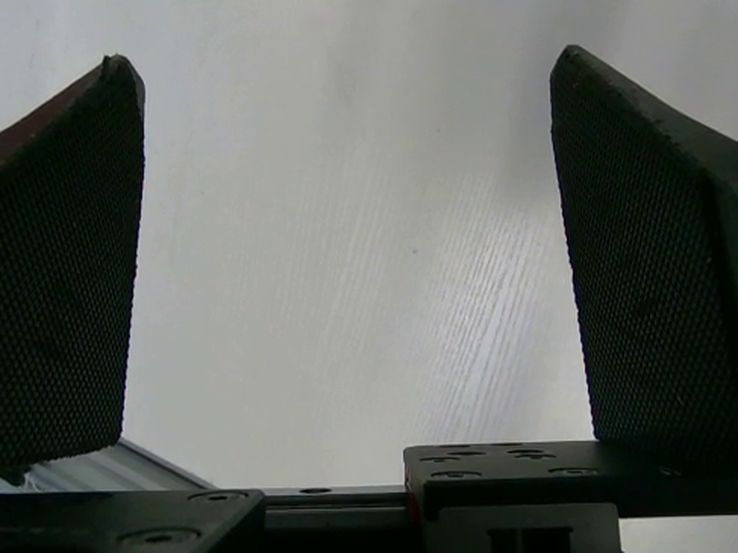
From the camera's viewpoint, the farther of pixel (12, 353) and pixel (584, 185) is pixel (584, 185).
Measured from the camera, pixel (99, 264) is 4 in away.
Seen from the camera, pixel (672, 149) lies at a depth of 3 in.
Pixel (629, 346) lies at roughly 4 in from the camera.
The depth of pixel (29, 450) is 3 in.
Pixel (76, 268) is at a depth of 4 in.
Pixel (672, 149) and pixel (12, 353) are 4 in apart.
